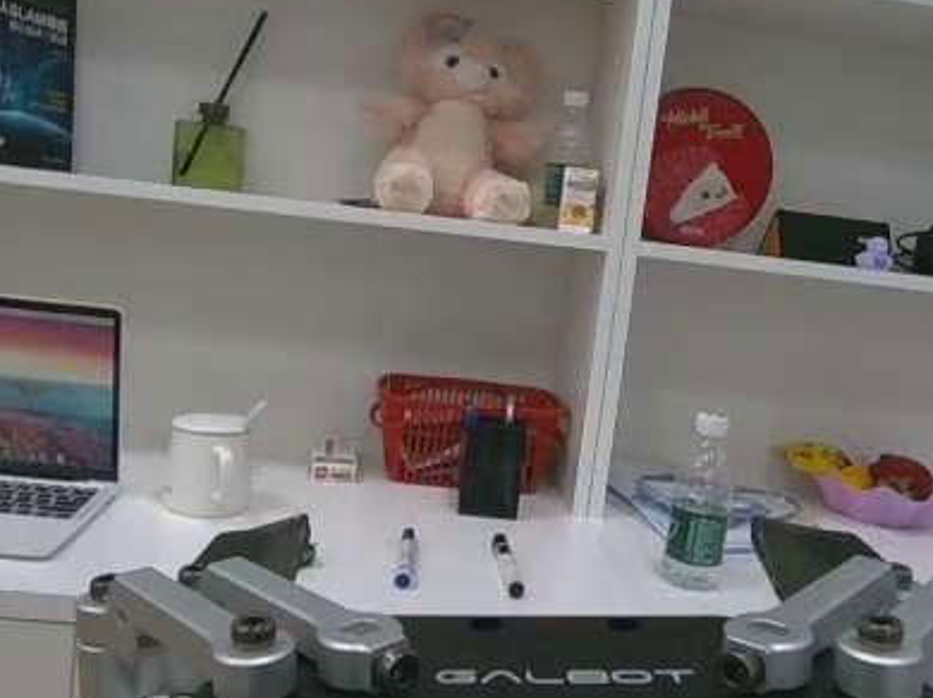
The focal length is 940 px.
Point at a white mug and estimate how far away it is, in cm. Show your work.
Location: (206, 467)
Endpoints: (208, 414), (208, 517)
Apparent span = 517 - 414 = 103 px
Actual span: about 10.9 cm
Depth = focal length * actual span / apparent span = 940 * 10.9 / 103 = 99.5 cm
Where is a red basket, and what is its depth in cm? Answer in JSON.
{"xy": [419, 409], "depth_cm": 117.5}
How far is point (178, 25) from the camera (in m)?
1.26
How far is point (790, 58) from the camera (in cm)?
134.6
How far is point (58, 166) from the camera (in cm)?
123.2
